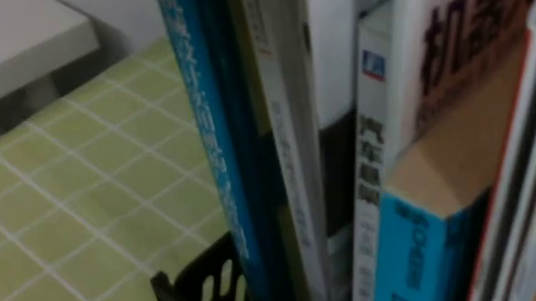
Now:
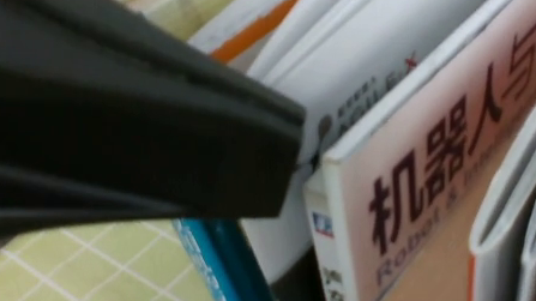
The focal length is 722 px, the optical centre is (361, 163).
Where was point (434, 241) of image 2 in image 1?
[462, 102]
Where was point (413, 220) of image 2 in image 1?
[453, 71]
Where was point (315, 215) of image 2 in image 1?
[366, 53]
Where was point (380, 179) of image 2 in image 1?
[438, 9]
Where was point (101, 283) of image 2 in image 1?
[83, 189]
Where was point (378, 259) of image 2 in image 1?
[420, 98]
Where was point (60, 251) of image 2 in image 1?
[43, 156]
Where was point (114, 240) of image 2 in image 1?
[99, 151]
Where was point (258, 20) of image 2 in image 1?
out of view
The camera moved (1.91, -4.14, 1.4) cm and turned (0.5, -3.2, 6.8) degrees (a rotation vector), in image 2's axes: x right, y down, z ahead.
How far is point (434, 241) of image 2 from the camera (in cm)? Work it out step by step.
Same point in image 1: (462, 102)
Lens distortion: small
Without the rotation = (462, 102) rotated by (-0.5, 3.2, -6.8) degrees = (496, 94)
Disparity in y = 94 − 241 = -147 px
Pixels from centre = 94 − 163 = -69 px
Depth = (focal length × move down − pixels from centre × move ahead) ÷ disparity = (722 × (-4.14) − (-69) × 1.4) ÷ (-147) = (-2989.08 − (-96.6)) ÷ (-147) = -2892.48 ÷ (-147) = 19.7 cm
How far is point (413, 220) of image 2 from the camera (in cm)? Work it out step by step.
Same point in image 1: (453, 71)
Lens distortion: small
Without the rotation = (453, 71) rotated by (-0.5, 3.2, -6.8) degrees = (483, 64)
Disparity in y = 64 − 220 = -156 px
Pixels from centre = 64 − 163 = -99 px
Depth = (focal length × move down − pixels from centre × move ahead) ÷ disparity = (722 × (-4.14) − (-99) × 1.4) ÷ (-156) = (-2989.08 − (-138.6)) ÷ (-156) = -2850.48 ÷ (-156) = 18.3 cm
